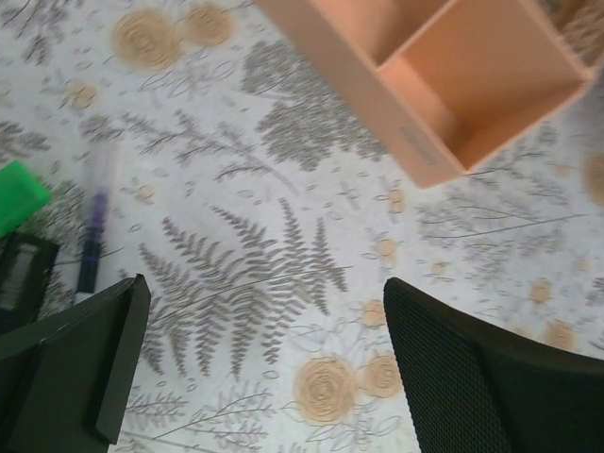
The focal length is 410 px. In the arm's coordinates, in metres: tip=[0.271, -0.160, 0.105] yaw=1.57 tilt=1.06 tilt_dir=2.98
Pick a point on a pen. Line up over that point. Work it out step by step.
Pen: pixel (99, 172)
Where the gripper would land: (221, 287)
Gap right in the image: about -0.071 m
Gap up in the image: about 0.064 m
Image right, in the arm's axes = (cos(yaw), sin(yaw)) = (cos(1.57), sin(1.57)) = (0.001, 1.000)
Image up, in the arm's axes = (-sin(yaw), cos(yaw)) = (-1.000, 0.001)
Move = gap right * image right + gap up * image up = -0.071 * (0.001, 1.000) + 0.064 * (-1.000, 0.001) = (-0.064, -0.071) m
New position = tip + move = (0.271, -0.160) + (-0.064, -0.071) = (0.207, -0.231) m
Distance to move = sqrt((-0.064)^2 + (-0.071)^2) = 0.096 m
Lined up before moving (within 0.02 m)? 0.096 >= 0.02, so no
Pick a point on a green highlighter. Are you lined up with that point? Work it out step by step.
Green highlighter: pixel (2, 202)
Where the gripper would land: (221, 287)
Gap right in the image: about -0.113 m
Gap up in the image: about 0.040 m
Image right, in the arm's axes = (cos(yaw), sin(yaw)) = (cos(1.57), sin(1.57)) = (0.001, 1.000)
Image up, in the arm's axes = (-sin(yaw), cos(yaw)) = (-1.000, 0.001)
Move = gap right * image right + gap up * image up = -0.113 * (0.001, 1.000) + 0.040 * (-1.000, 0.001) = (-0.040, -0.113) m
New position = tip + move = (0.271, -0.160) + (-0.040, -0.113) = (0.231, -0.273) m
Distance to move = sqrt((-0.040)^2 + (-0.113)^2) = 0.120 m
Lined up (within 0.02 m)? 0.120 >= 0.02, so no
